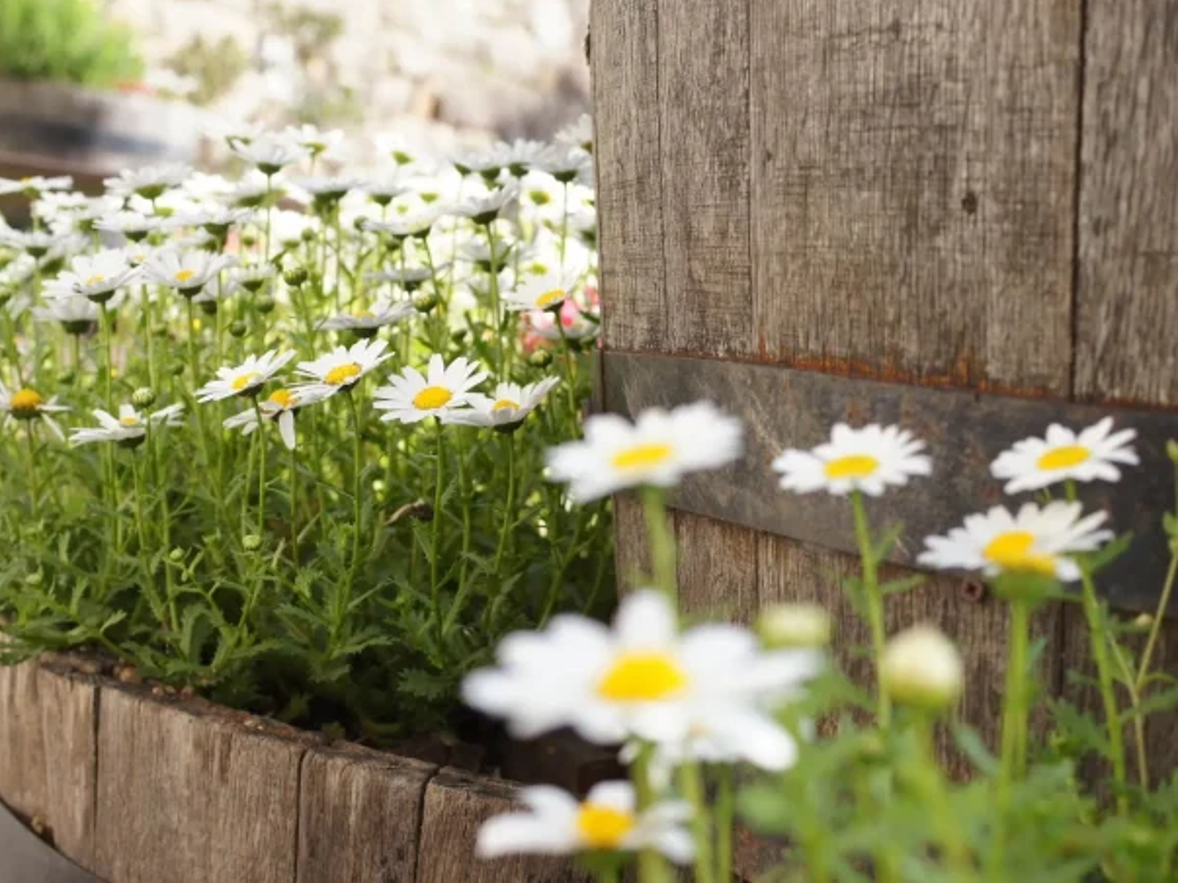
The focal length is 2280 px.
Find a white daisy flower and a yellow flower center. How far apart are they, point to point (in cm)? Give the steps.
White daisy flower: pixel (643, 680), depth ~ 38.1 cm
Yellow flower center: pixel (643, 678), depth ~ 38.2 cm
Difference across the image ~ 0.0 cm
Depth difference = 38.2 - 38.1 = 0.1 cm
Distance = sqrt(difference across the image**2 + depth difference**2) = sqrt(0.0**2 + 0.1**2) = 0.1 cm
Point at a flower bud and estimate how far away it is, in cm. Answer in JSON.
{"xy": [923, 669], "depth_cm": 37.1}
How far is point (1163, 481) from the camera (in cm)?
56.0
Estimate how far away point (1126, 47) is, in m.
0.56
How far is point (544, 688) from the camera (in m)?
0.38
